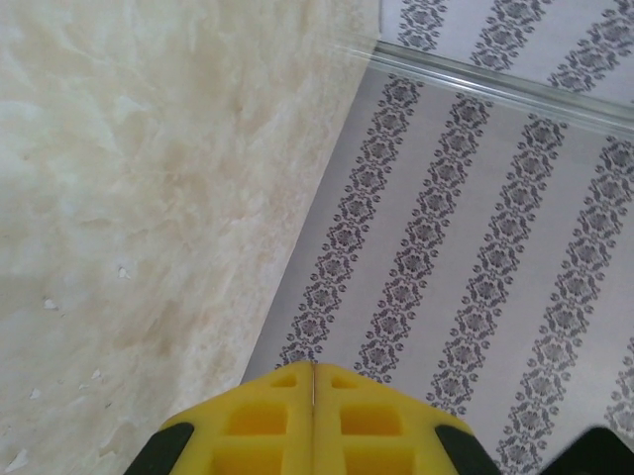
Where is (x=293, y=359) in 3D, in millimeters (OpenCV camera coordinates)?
(-31, 218, 715)

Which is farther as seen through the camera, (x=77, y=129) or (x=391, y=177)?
(x=391, y=177)

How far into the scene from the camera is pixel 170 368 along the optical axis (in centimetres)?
36.6

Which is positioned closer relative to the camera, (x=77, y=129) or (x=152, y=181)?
(x=77, y=129)

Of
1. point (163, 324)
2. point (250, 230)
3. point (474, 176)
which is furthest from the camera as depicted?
point (474, 176)

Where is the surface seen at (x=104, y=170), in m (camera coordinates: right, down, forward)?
(-0.106, -0.036, 0.198)

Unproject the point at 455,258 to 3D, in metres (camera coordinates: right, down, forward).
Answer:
(0.260, 0.032, 0.698)

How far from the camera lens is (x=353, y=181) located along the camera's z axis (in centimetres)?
74.2

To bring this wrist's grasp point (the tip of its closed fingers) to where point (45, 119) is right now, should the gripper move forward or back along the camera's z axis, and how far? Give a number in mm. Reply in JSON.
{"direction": "forward", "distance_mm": 64}

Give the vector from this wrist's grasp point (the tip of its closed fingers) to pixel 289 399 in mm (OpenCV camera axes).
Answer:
(-5, -4, -20)

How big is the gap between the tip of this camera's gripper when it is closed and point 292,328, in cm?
64.3

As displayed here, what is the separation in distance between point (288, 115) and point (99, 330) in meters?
0.284

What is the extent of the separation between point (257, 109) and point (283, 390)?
30.6 centimetres

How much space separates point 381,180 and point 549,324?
38.3 centimetres

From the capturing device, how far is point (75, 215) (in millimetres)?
191

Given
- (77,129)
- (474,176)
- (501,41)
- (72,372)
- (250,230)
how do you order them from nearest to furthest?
(77,129) < (72,372) < (250,230) < (501,41) < (474,176)

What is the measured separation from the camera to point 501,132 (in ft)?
2.335

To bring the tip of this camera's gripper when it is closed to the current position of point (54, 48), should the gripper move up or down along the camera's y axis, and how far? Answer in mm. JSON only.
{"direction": "up", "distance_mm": 109}

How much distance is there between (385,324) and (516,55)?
1.656 feet

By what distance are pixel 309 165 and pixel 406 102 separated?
29.4 centimetres

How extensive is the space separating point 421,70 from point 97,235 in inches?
27.41

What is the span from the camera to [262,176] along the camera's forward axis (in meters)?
0.412

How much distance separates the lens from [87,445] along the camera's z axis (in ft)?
0.903

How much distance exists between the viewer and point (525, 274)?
67.7 centimetres

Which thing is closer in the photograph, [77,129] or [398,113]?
[77,129]

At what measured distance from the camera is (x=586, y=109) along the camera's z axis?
2.204 ft

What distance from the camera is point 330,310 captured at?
71.7 cm
